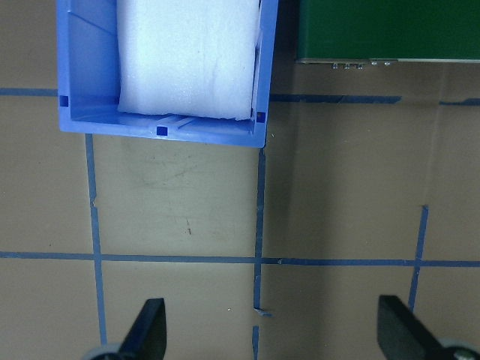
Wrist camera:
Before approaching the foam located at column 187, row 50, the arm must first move 8.0 centimetres to the left and 18.5 centimetres up.
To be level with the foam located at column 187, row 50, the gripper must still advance 28.2 centimetres.
